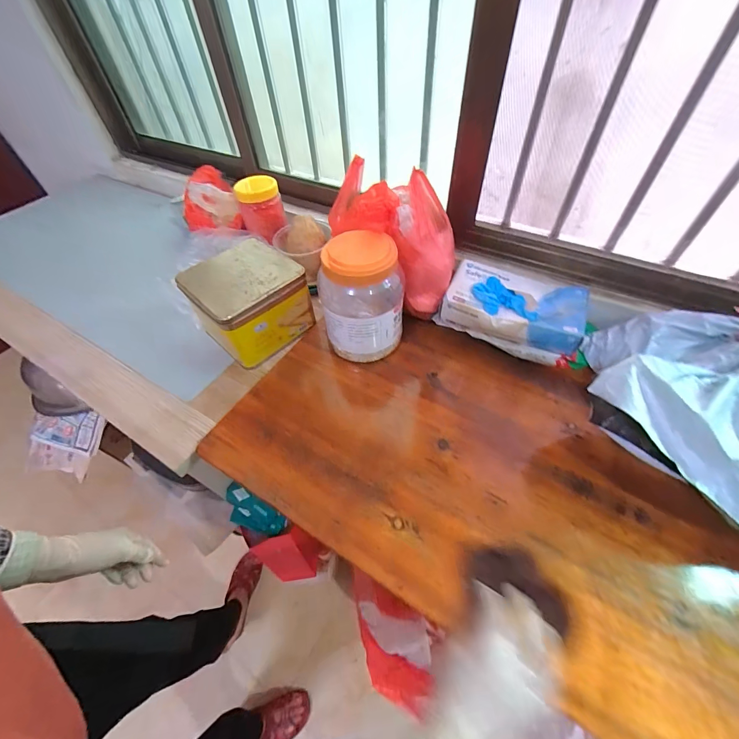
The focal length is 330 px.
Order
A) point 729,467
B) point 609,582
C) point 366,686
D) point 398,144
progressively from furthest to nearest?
point 398,144 > point 366,686 > point 609,582 > point 729,467

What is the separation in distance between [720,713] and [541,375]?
0.419 m

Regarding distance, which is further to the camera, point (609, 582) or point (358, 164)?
point (358, 164)

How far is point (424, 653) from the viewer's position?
460 millimetres

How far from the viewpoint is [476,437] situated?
1.689ft

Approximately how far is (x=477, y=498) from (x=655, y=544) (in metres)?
0.217

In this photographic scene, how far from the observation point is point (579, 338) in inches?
20.95

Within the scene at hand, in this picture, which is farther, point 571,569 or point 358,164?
point 358,164

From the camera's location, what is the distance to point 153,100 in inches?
46.66

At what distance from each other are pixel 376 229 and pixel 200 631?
1040 millimetres

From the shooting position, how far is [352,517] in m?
0.452

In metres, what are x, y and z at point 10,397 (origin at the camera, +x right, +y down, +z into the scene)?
(-1.768, 0.136, 1.646)

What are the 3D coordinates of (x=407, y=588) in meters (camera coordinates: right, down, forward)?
(0.046, 0.259, 0.395)

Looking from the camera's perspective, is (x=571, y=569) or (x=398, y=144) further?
(x=398, y=144)

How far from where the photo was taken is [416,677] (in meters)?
0.457

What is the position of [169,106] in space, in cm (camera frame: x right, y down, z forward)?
(-69.2, -90.9, 115.4)

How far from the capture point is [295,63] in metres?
1.104

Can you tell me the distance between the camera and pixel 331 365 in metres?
0.616

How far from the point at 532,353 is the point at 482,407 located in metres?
0.137

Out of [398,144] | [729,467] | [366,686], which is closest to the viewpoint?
[729,467]

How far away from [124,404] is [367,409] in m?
0.438

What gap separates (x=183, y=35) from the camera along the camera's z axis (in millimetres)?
908

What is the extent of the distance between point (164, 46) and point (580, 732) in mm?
1740
